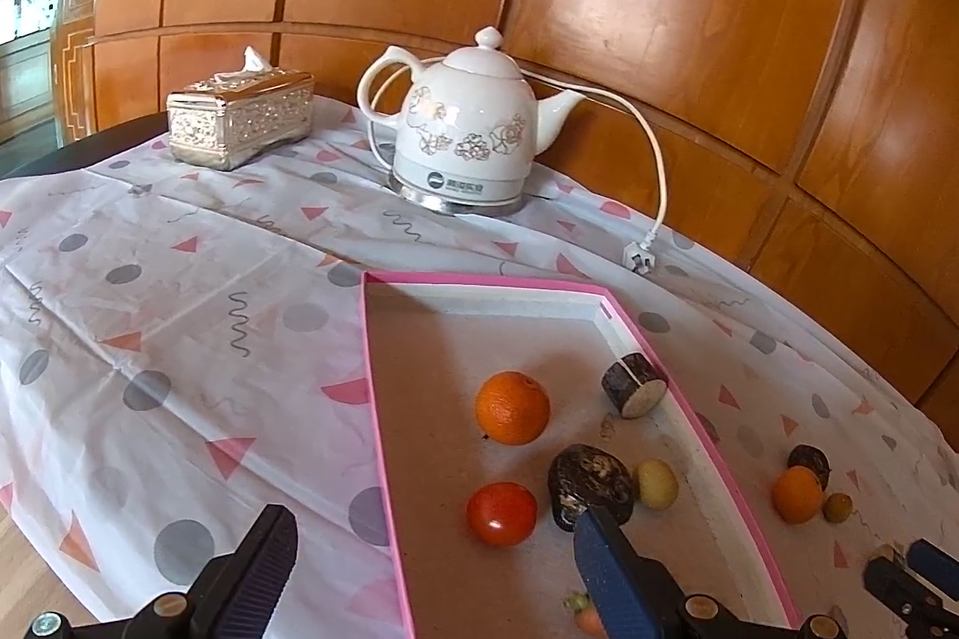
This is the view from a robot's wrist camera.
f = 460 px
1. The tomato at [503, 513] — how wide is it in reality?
approximately 3.0 cm
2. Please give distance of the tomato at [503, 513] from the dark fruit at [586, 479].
approximately 4.5 cm
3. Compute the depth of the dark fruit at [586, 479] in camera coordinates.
approximately 20.3 cm
